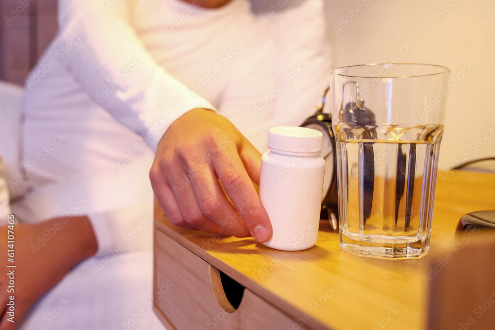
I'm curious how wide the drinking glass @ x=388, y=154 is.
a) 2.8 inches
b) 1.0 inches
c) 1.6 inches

a

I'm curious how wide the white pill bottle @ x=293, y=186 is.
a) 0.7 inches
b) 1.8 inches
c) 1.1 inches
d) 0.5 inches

b

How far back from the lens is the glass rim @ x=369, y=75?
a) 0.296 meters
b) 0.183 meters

a

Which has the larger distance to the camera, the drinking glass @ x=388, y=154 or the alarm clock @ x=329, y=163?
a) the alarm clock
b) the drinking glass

a

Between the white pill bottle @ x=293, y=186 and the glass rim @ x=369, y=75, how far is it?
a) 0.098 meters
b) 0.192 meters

a

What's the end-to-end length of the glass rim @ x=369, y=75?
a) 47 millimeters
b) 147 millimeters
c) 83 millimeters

c

